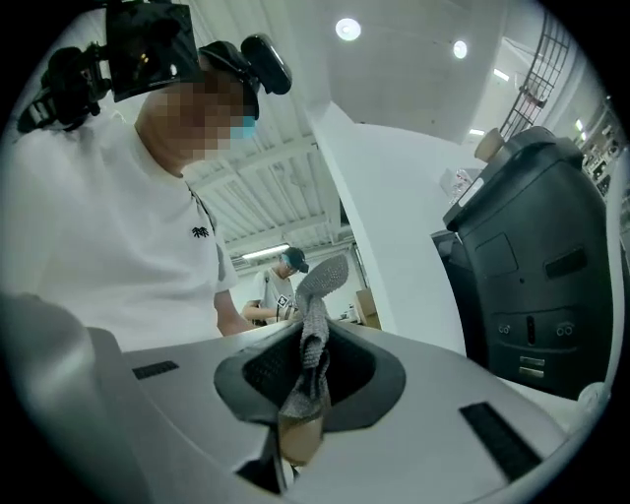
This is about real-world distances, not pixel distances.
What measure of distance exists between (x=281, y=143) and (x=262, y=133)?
0.808ft

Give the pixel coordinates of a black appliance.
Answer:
[532, 265]

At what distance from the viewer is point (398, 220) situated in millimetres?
507

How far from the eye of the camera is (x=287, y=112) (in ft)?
3.907

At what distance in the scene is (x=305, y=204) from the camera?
2651mm

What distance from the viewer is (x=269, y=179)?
197.2cm

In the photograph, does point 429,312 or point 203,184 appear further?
point 203,184

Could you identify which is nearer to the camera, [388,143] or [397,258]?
[397,258]

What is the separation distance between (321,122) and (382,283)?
3.456 feet

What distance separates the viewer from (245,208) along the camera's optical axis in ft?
7.846

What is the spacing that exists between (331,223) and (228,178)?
6.583 ft

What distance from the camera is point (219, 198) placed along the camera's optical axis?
204.0 cm

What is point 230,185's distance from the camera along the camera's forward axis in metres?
1.890

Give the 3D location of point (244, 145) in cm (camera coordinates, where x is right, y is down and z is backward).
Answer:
(-78.7, -119.5, -140.9)

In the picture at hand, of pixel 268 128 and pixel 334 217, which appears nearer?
pixel 268 128

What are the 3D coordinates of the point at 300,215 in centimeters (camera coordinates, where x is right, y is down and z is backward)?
(-25.8, -69.4, -293.0)

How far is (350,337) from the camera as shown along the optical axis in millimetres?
77

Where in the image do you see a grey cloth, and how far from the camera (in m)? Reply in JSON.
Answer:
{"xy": [313, 335], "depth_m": 0.083}

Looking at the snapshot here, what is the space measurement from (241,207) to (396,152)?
99.42 inches
